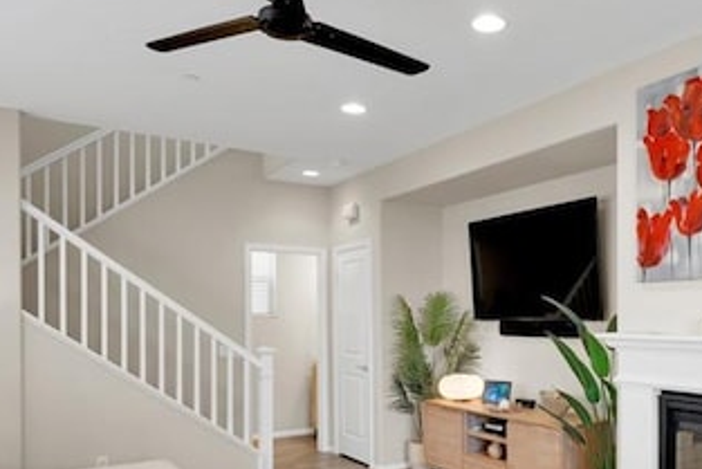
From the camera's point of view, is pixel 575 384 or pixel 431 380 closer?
pixel 575 384

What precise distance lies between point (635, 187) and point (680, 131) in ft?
1.13

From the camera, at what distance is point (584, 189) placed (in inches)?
169

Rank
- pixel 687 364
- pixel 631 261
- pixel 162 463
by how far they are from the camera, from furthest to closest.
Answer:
1. pixel 162 463
2. pixel 631 261
3. pixel 687 364

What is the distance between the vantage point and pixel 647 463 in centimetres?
278

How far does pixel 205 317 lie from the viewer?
6.42m

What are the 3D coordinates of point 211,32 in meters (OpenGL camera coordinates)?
(-0.46, 0.69, -2.52)

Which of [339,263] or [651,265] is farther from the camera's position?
[339,263]

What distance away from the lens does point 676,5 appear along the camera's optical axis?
103 inches

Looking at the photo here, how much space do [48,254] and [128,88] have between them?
7.82ft

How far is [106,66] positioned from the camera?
12.2 ft

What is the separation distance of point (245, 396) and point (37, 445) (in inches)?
53.5

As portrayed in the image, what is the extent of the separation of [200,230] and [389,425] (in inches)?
102

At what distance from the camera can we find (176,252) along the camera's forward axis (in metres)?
6.38

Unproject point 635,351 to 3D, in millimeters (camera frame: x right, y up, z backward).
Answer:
(1361, -550, -2849)

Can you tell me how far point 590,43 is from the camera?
9.92 feet

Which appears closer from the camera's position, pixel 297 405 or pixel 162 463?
pixel 162 463

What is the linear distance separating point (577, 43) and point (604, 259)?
5.37 feet

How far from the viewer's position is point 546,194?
4.65m

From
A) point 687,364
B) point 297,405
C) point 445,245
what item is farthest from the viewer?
point 297,405

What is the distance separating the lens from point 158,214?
20.8 feet

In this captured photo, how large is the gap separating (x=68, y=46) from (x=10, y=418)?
2.26 m

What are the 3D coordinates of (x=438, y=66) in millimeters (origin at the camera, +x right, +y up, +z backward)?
(477, 850, -3435)
